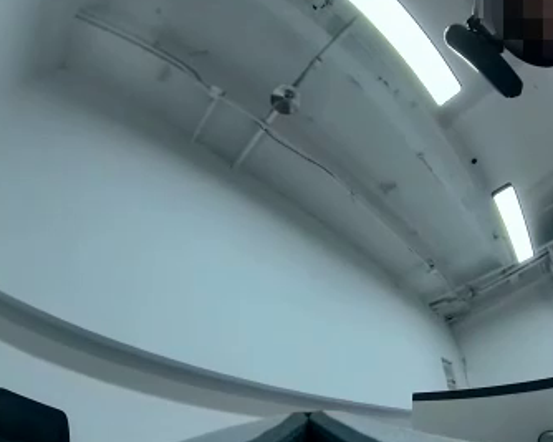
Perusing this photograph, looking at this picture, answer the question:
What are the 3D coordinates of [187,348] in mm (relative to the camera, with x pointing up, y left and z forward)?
(-579, 436, 1048)

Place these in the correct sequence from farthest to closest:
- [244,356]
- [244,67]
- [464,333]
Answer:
[464,333] > [244,67] > [244,356]

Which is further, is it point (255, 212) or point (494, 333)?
point (494, 333)

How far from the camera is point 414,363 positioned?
83.06 inches

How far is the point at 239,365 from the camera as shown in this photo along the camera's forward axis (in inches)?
44.46

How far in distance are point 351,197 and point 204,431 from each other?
6.699 ft

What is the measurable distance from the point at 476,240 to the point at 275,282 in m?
2.860

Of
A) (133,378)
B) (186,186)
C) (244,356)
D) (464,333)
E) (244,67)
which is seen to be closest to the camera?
(133,378)

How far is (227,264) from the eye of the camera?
1.527 meters

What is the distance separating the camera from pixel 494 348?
270.9 centimetres

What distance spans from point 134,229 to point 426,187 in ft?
8.697

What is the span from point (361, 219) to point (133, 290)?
2.162 metres

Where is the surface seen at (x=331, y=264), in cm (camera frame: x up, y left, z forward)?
(-38.6, -51.1, 224.4)

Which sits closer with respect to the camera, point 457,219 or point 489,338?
point 457,219

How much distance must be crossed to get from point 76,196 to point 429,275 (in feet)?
12.130

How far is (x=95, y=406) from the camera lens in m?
0.753

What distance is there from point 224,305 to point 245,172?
4.348 ft

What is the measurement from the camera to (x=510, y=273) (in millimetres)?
2746

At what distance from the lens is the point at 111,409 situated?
30.72 inches

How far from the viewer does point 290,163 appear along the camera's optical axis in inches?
88.05

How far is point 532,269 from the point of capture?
9.138 ft

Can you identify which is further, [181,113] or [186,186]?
[181,113]

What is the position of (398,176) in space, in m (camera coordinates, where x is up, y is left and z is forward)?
(0.502, -1.220, 2.442)
